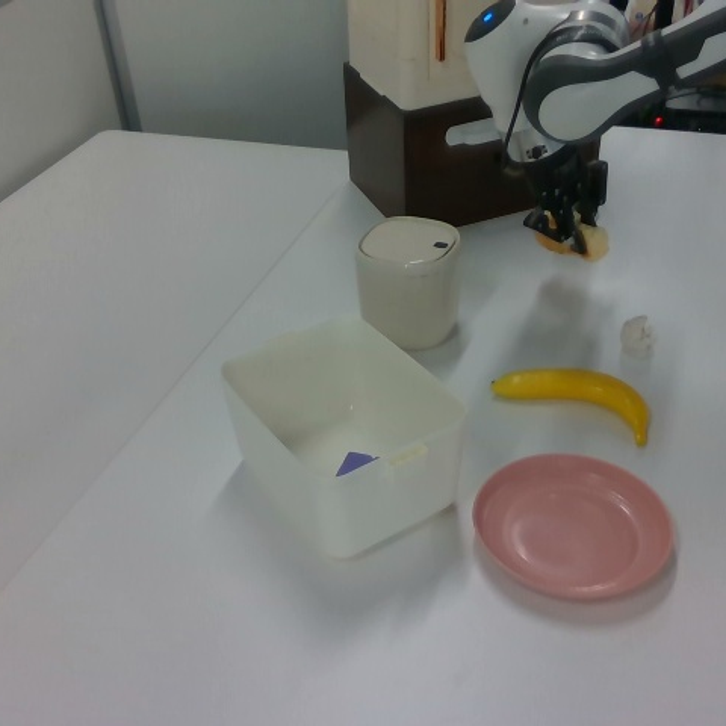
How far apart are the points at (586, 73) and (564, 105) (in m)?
0.037
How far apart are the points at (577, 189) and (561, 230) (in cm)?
5.9
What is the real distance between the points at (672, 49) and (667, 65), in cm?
1.7
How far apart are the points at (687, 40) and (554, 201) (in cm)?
31.9
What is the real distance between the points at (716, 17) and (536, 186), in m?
0.333
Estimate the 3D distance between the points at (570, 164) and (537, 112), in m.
0.181
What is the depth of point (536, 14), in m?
1.038
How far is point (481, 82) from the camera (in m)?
1.088
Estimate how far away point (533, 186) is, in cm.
119.4
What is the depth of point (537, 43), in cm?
105.1
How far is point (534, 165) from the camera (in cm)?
115.8
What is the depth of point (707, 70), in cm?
93.0
